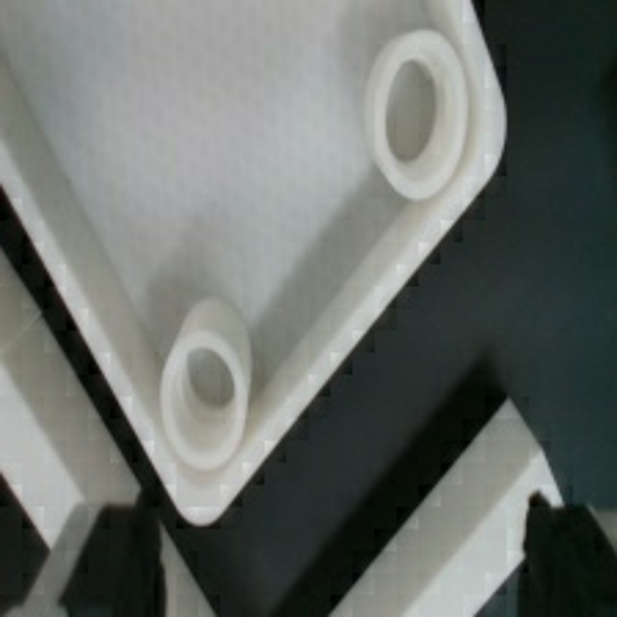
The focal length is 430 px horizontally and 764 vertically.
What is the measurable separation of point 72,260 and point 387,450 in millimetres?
144

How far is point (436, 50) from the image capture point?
6.00 inches

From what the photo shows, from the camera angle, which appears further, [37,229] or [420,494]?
[420,494]

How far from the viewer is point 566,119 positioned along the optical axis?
188 millimetres

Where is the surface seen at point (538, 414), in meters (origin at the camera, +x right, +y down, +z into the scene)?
(0.109, 0.030, 0.210)

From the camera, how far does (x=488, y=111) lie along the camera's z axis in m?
0.16

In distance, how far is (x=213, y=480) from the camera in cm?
18.3

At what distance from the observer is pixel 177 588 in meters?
0.20

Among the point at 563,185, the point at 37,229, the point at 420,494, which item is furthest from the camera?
the point at 420,494

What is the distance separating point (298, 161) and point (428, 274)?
0.07 m

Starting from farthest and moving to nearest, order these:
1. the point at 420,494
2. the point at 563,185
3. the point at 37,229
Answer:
1. the point at 420,494
2. the point at 563,185
3. the point at 37,229

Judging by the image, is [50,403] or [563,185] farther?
[563,185]

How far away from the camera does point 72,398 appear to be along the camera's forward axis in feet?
0.60

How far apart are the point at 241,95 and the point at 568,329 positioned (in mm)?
161

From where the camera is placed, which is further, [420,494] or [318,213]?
[420,494]

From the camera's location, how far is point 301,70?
7.04 inches

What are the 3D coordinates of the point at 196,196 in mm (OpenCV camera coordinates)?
(-49, -26, 185)

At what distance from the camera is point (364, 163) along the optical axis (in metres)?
0.19

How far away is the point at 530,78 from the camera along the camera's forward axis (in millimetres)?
185

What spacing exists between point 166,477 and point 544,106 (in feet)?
0.60

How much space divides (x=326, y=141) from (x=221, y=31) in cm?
4.9

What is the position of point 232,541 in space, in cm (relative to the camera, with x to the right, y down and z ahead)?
(-3.9, 6.6, 21.4)

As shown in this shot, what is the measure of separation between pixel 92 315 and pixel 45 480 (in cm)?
4.4
